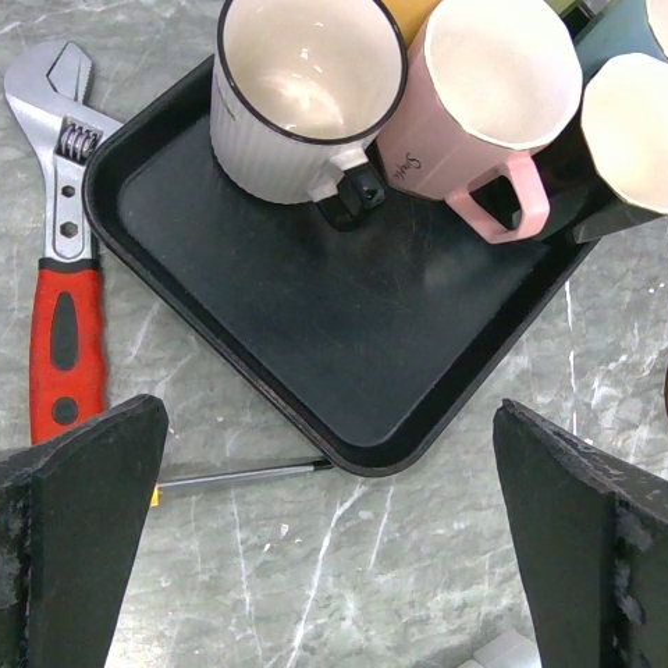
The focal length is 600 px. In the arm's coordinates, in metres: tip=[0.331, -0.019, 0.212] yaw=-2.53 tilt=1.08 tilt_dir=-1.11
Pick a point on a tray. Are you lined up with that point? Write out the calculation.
Tray: pixel (366, 320)
Going straight down, the gripper lands at: (243, 427)
Offset right in the image ≈ 0.071 m
Offset up in the image ≈ 0.065 m
Image right, in the arm's axes = (cos(yaw), sin(yaw)) = (cos(-2.53), sin(-2.53)) = (-0.819, -0.574)
Image up, in the arm's axes = (-sin(yaw), cos(yaw)) = (0.574, -0.819)
Move = offset right × image right + offset up × image up = 0.071 × (-0.819, -0.574) + 0.065 × (0.574, -0.819) = (-0.021, -0.094) m
Goal = tip + move = (0.331, -0.019) + (-0.021, -0.094) = (0.310, -0.113) m
Length of the move = √((-0.021)² + (-0.094)²) = 0.096 m
Lined up (within 0.02 m)? 0.096 ≥ 0.02, so no
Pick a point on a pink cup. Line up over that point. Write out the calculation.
Pink cup: pixel (493, 89)
Going straight down, the gripper lands at: (243, 427)
Offset right in the image ≈ 0.104 m
Offset up in the image ≈ 0.163 m
Image right, in the arm's axes = (cos(yaw), sin(yaw)) = (cos(-2.53), sin(-2.53)) = (-0.819, -0.574)
Image up, in the arm's axes = (-sin(yaw), cos(yaw)) = (0.574, -0.819)
Move = offset right × image right + offset up × image up = 0.104 × (-0.819, -0.574) + 0.163 × (0.574, -0.819) = (0.008, -0.193) m
Goal = tip + move = (0.331, -0.019) + (0.008, -0.193) = (0.339, -0.212) m
Length of the move = √(0.008² + (-0.193)²) = 0.193 m
Lined up already (within 0.02 m)? 0.193 ≥ 0.02, so no
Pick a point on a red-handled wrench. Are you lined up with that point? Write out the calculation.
Red-handled wrench: pixel (67, 128)
Going straight down, the gripper lands at: (243, 427)
Offset right in the image ≈ -0.101 m
Offset up in the image ≈ 0.155 m
Image right, in the arm's axes = (cos(yaw), sin(yaw)) = (cos(-2.53), sin(-2.53)) = (-0.819, -0.574)
Image up, in the arm's axes = (-sin(yaw), cos(yaw)) = (0.574, -0.819)
Move = offset right × image right + offset up × image up = -0.101 × (-0.819, -0.574) + 0.155 × (0.574, -0.819) = (0.172, -0.069) m
Goal = tip + move = (0.331, -0.019) + (0.172, -0.069) = (0.503, -0.088) m
Length of the move = √(0.172² + (-0.069)²) = 0.185 m
Lined up (within 0.02 m)? 0.185 ≥ 0.02, so no
